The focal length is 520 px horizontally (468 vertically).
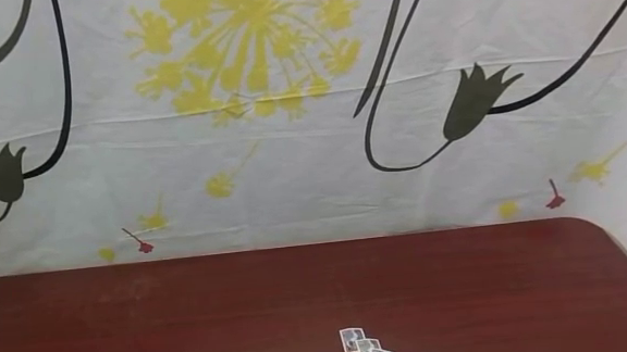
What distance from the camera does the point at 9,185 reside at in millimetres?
634

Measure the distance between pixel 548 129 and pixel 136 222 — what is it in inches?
21.84

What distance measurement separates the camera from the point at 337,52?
0.614m

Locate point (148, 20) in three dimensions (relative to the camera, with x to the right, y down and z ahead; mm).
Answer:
(-170, -178, 547)

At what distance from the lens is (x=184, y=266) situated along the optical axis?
77.9cm

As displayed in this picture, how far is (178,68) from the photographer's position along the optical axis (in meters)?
0.581

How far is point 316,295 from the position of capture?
0.730 m

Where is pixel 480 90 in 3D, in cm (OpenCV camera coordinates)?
(18.8, -10.7, 69.2)

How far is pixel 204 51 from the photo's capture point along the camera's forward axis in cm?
57.7

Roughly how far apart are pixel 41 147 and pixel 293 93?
1.046 feet

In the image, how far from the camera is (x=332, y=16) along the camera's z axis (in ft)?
1.929

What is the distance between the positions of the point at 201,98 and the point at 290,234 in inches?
11.05

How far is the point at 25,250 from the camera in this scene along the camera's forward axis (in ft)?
2.352

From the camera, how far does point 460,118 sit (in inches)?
28.30

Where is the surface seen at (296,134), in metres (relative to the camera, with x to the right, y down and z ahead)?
(-0.023, -0.056, 0.677)
